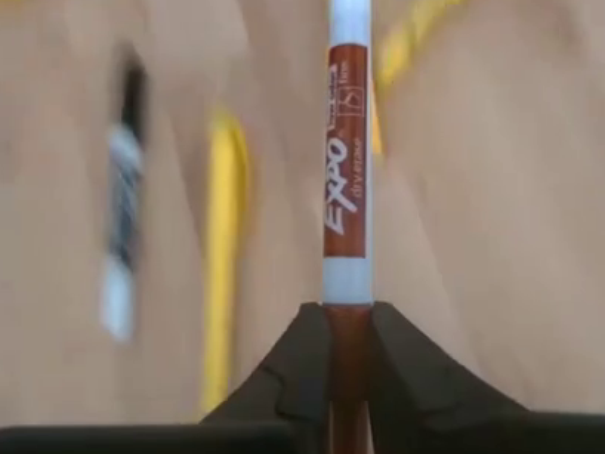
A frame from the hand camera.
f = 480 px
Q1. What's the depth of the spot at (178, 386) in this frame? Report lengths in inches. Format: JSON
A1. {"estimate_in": 7.6}

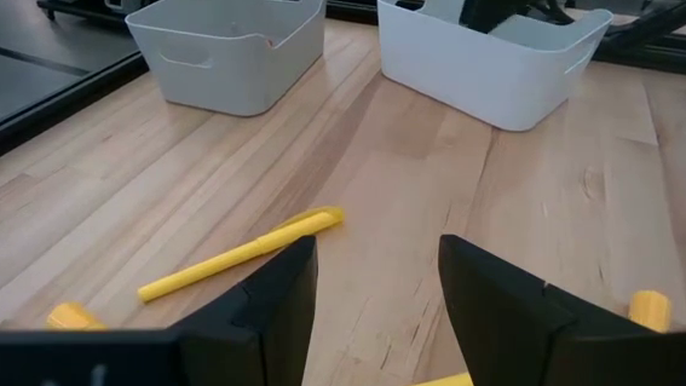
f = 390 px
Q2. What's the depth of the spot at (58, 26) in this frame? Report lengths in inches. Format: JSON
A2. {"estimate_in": 115.3}

